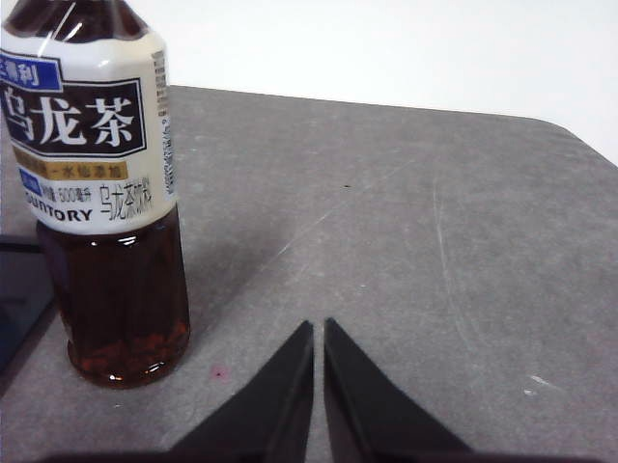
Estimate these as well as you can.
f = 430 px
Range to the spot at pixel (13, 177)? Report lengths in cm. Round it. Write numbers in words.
thirty-eight centimetres
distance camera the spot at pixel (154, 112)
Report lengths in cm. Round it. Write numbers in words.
seventeen centimetres
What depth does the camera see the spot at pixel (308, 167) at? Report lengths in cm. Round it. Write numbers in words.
forty-six centimetres
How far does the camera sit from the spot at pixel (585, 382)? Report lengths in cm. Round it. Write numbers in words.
twenty-six centimetres
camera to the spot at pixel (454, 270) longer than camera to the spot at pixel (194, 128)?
nope
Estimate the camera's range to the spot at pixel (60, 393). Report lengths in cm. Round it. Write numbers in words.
twenty-two centimetres
